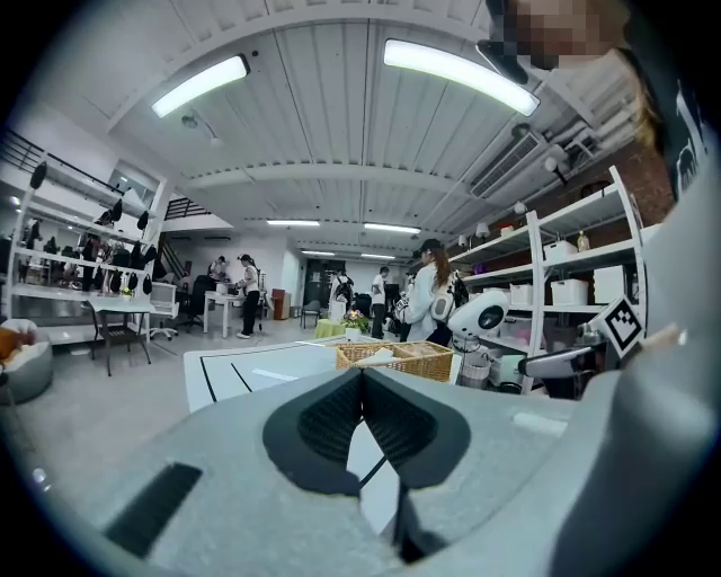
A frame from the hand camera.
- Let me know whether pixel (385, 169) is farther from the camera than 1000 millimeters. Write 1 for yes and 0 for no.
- 1
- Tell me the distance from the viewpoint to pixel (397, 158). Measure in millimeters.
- Approximately 2087 millimeters.
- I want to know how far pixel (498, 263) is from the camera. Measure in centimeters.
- Approximately 258.8 centimeters.
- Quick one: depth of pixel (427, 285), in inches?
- Approximately 47.6 inches.
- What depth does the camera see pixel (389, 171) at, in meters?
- Approximately 2.283 meters.
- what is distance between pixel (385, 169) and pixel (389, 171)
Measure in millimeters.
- Approximately 63 millimeters.
